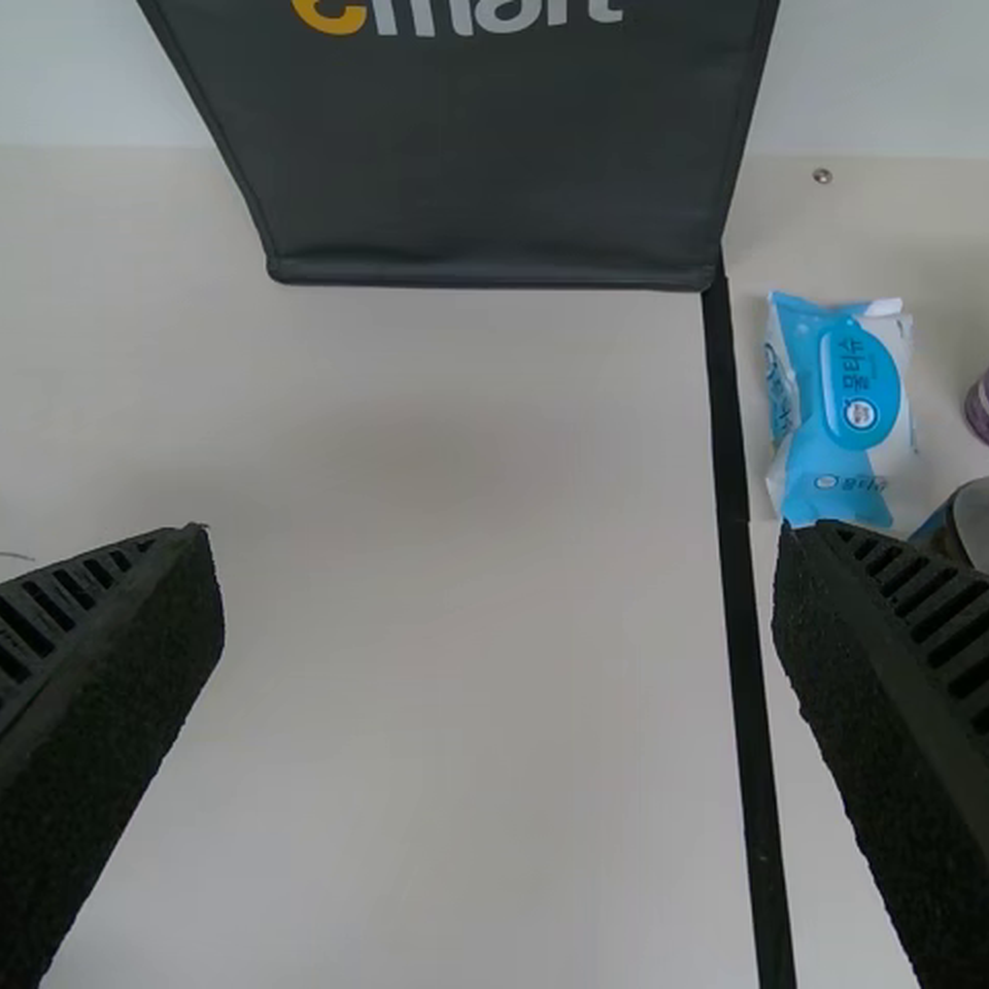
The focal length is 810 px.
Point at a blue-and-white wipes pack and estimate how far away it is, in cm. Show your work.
Location: (835, 359)
Edge pixels: (771, 414), (909, 410)
Apparent size = sqrt((909 - 771)**2 + (414 - 410)**2) = 138 px
True size ~ 7.8 cm
Depth = focal length * true size / apparent size = 810 * 7.8 / 138 = 45.8 cm
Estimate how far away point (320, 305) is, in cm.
53.4
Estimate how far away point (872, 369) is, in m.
0.443
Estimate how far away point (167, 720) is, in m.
0.096
